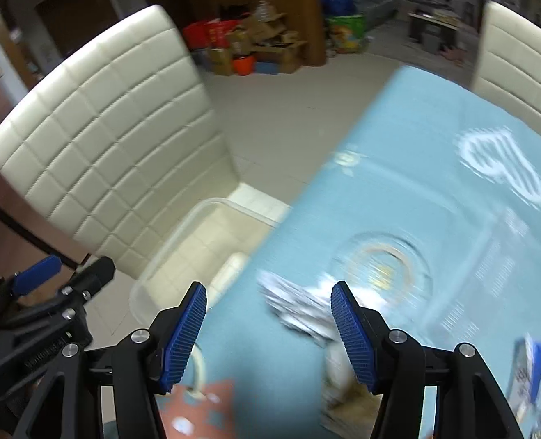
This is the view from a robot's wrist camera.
sensor-to-spot at (377,333) distance (centimeters) = 7.6
sensor-to-spot at (228,380) distance (centimeters) = 17.0
sensor-to-spot at (146,353) distance (centimeters) = 6.6
